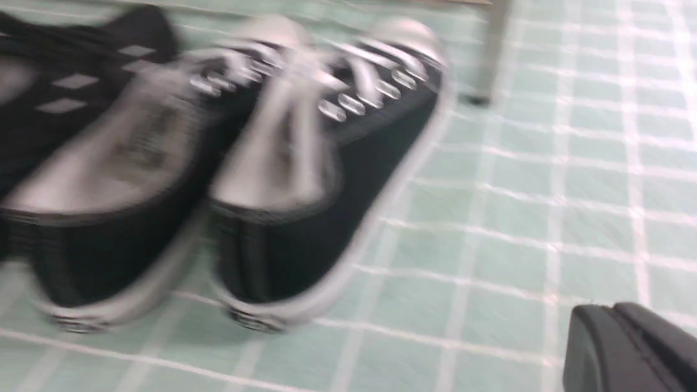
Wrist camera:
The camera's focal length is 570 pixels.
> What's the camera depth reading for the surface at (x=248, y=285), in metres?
Looks like 0.293 meters.
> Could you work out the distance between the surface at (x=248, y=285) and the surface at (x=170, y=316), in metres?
I'd say 0.068 meters.
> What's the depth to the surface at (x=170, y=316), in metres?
The depth is 0.332 meters.
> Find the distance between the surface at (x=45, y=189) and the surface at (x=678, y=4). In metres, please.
They're about 0.548 meters apart.
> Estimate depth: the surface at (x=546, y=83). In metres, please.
The camera is 0.467 meters from the surface at (x=546, y=83).
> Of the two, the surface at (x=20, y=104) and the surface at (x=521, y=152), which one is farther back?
My answer is the surface at (x=521, y=152).
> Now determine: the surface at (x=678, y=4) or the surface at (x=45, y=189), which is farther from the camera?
Looks like the surface at (x=678, y=4).
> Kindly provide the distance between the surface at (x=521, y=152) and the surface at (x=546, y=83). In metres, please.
~0.092 meters
